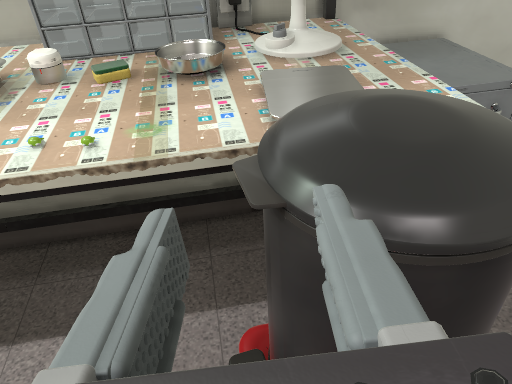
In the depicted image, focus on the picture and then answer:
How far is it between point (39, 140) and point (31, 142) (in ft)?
0.036

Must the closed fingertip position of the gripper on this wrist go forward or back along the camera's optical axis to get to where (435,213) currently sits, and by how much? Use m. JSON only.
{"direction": "forward", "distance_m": 0.102}

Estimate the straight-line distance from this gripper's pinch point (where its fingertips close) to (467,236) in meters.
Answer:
0.170

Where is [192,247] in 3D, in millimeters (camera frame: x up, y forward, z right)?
(-204, 1436, -234)

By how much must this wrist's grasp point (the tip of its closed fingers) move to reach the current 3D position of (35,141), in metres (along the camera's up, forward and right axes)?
(0.089, 0.427, -0.325)

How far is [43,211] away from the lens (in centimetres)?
142.7

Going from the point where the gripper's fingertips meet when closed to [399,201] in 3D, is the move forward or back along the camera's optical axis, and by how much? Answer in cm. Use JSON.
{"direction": "forward", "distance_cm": 10.9}

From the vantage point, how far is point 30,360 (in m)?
1.094

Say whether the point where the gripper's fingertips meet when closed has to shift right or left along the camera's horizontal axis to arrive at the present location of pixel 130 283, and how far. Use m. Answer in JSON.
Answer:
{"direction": "left", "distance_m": 0.031}

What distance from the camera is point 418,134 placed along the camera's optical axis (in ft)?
1.003

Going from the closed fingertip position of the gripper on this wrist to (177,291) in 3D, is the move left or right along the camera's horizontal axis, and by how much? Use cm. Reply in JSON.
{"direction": "left", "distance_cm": 2.5}

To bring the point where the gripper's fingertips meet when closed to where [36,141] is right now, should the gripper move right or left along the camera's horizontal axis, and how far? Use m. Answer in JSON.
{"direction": "left", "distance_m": 0.324}

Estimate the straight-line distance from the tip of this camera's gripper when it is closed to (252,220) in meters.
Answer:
1.396

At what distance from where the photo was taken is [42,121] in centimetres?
66.2

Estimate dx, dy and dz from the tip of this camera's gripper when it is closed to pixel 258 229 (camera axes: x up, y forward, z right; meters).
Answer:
(-0.130, 1.347, 0.013)

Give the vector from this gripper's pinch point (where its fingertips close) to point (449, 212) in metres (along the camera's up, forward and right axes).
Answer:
(0.001, 0.102, 0.129)

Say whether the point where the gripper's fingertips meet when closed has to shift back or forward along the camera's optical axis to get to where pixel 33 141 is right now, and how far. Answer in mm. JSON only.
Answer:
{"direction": "forward", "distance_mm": 426}

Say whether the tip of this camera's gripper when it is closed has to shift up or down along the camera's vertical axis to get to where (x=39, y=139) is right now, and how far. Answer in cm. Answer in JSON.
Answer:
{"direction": "up", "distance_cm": 9.3}
